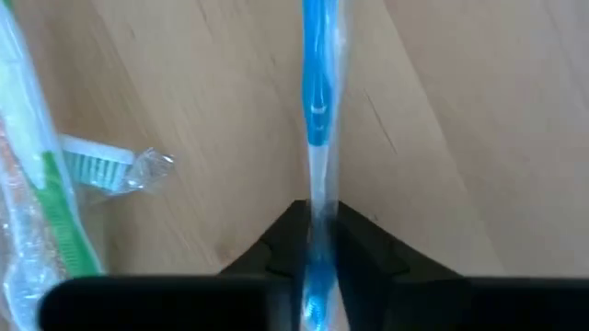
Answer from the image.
The point at column 483, row 60 sits 99 millimetres from the camera.
The point at column 549, row 209 sits 103 millimetres from the camera.
The point at column 175, row 168 sits 110 millimetres from the camera.
The point at column 123, row 81 sits 108 millimetres from the camera.
The point at column 271, row 161 sits 108 millimetres from the camera.
The point at column 107, row 165 sits 102 millimetres from the camera.
The image puts the point at column 569, row 188 at a depth of 102 millimetres.
